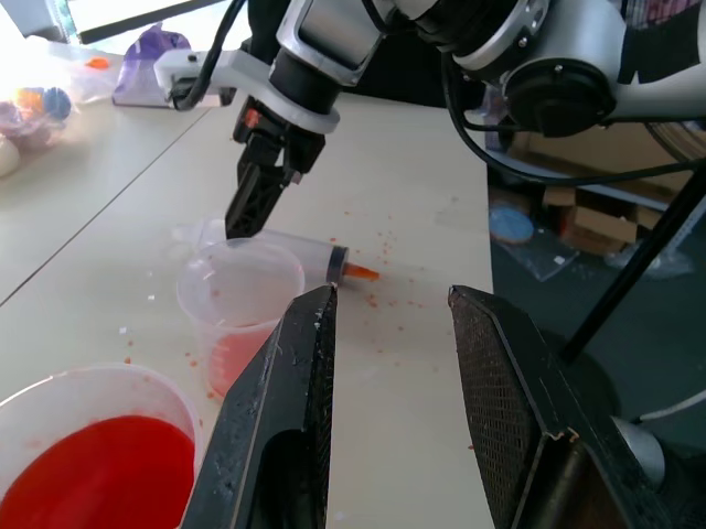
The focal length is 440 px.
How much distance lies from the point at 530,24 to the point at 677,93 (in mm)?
93

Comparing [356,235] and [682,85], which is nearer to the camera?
[682,85]

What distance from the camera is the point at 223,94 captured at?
301 millimetres

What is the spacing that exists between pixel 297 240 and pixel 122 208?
0.19 meters

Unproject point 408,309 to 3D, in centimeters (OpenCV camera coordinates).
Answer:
(4.8, 3.8, 37.9)

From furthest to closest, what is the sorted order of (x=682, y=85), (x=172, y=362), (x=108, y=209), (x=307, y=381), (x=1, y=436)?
(x=108, y=209) → (x=172, y=362) → (x=682, y=85) → (x=1, y=436) → (x=307, y=381)

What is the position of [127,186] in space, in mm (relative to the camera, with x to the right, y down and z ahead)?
(-253, -88, 483)

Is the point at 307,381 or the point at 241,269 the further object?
the point at 241,269

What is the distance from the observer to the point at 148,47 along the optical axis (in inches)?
23.22

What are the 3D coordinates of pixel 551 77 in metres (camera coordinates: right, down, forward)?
(0.114, -0.109, 0.249)

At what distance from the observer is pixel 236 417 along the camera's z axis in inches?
2.51

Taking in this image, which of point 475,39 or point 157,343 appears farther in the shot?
point 157,343

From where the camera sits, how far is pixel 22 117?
1.511 feet

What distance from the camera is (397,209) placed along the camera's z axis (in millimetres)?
488

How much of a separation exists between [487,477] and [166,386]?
17.0 centimetres

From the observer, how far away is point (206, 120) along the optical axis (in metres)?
0.61

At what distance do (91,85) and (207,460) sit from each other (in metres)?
0.67

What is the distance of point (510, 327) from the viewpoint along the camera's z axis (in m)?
0.08

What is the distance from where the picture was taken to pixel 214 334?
26.0 cm

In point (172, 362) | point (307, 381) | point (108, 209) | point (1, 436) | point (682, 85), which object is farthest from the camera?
point (108, 209)

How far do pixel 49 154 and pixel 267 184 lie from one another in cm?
37.1

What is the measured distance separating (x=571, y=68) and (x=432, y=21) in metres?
0.08

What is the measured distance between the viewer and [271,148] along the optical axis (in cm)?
29.5
